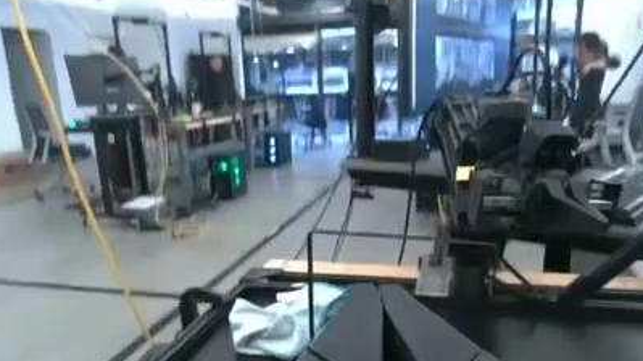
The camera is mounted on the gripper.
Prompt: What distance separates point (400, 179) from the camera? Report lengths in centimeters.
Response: 125.4 centimeters

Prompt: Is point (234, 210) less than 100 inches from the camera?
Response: no

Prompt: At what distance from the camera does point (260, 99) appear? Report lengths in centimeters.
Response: 558.6 centimeters

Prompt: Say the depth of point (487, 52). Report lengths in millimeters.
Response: 1481 millimeters

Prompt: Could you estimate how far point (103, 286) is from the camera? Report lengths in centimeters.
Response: 319.3 centimeters

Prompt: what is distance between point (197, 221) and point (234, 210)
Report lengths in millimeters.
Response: 411 millimeters

